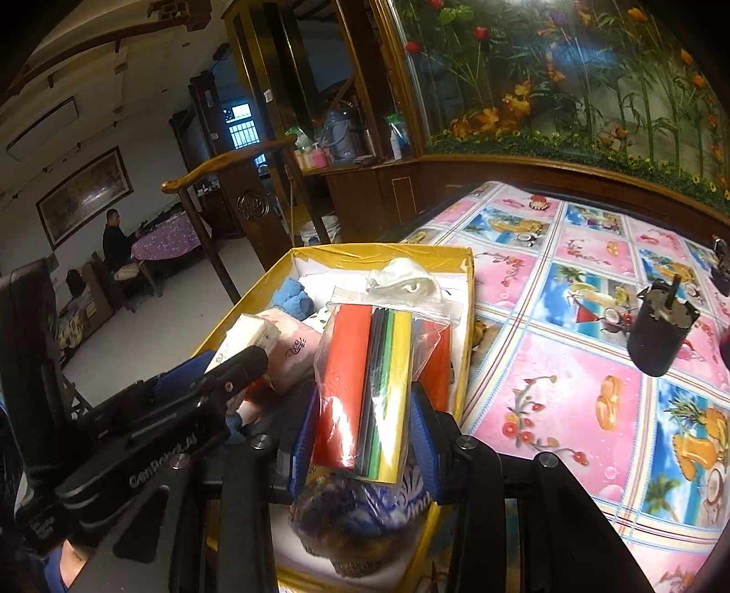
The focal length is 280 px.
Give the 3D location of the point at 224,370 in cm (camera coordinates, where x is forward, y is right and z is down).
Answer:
(13.4, -7.1, 2.9)

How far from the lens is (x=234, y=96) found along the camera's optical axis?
268.8 centimetres

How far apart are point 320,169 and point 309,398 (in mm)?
1887

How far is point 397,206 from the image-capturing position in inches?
59.21

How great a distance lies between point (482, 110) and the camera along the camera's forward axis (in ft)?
3.180

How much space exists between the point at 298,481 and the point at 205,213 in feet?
14.332

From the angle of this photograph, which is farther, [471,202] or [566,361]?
[471,202]

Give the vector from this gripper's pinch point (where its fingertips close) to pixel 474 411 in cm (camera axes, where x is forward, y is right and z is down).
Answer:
(5.7, 8.3, 3.5)

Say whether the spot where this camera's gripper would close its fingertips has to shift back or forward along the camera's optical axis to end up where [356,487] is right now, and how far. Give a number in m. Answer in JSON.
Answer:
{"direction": "back", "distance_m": 0.020}

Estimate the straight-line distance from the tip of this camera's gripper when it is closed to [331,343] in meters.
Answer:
0.028

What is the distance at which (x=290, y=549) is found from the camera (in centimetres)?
12.6

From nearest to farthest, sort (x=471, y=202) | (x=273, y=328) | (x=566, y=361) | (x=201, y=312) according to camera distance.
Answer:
(x=273, y=328) → (x=566, y=361) → (x=471, y=202) → (x=201, y=312)

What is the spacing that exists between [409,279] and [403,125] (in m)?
1.483

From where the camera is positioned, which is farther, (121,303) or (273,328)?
(121,303)

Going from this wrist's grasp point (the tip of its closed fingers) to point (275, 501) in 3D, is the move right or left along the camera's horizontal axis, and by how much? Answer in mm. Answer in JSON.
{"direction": "left", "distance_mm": 25}

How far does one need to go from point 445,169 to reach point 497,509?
149.4cm

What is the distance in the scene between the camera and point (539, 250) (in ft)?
1.085

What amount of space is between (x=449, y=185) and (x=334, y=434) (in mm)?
1466

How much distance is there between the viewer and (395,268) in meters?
0.244

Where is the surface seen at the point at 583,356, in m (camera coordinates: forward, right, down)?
(0.187, 0.197, 0.037)

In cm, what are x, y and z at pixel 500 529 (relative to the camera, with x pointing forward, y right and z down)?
(4.2, 3.1, 4.7)

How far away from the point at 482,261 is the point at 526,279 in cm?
6.9

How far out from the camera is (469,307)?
0.210m

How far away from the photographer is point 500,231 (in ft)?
1.305

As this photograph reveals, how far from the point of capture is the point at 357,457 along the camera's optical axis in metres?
0.102

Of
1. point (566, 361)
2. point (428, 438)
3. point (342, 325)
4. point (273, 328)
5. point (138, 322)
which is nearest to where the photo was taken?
point (428, 438)

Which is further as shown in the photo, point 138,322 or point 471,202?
point 138,322
